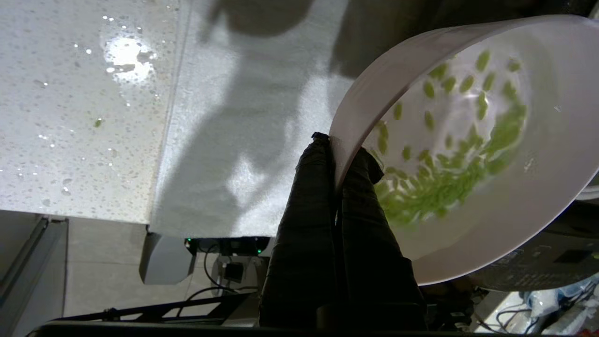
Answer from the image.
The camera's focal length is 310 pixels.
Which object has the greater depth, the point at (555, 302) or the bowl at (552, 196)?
The point at (555, 302).
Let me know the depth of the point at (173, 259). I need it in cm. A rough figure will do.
About 108 cm from the camera.
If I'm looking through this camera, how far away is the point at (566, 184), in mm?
It's roughly 157 mm from the lens.
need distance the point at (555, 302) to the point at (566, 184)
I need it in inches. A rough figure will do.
32 in or so.
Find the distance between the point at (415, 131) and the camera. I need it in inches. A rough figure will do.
It's about 6 in away.
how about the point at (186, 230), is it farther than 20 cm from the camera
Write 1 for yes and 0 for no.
1
